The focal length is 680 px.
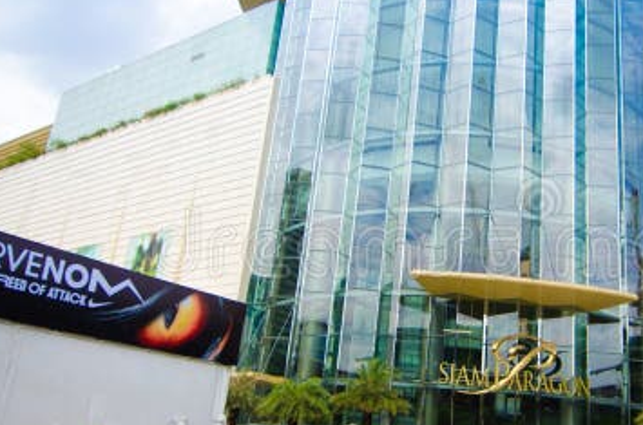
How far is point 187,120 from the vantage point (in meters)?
41.2

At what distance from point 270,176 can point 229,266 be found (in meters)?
4.89

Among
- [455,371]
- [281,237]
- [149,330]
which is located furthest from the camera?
[281,237]

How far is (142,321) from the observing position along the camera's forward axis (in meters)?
18.2

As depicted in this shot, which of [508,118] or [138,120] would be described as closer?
[508,118]

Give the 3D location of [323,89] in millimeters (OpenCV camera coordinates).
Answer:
(257, -6022, 33812)

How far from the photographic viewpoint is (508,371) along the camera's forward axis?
2627 centimetres

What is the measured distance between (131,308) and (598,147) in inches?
832

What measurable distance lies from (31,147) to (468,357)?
44546mm

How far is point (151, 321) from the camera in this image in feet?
60.2

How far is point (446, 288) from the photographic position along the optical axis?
27.0m

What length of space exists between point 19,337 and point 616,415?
2223 centimetres

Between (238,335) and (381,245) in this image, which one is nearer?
(238,335)

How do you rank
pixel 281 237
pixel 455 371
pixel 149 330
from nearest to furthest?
pixel 149 330 → pixel 455 371 → pixel 281 237

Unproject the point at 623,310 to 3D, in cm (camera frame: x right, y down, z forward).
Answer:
(1318, 425, 2793)

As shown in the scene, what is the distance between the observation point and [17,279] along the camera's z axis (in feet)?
53.2

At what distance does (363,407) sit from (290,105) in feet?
54.6

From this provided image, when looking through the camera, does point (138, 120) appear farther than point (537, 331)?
Yes

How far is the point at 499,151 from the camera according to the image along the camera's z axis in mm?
28687

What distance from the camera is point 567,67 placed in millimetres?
29839

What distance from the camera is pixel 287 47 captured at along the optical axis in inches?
1497

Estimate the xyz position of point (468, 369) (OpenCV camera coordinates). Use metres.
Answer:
(5.93, 6.31, 26.56)

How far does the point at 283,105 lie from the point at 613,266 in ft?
59.8
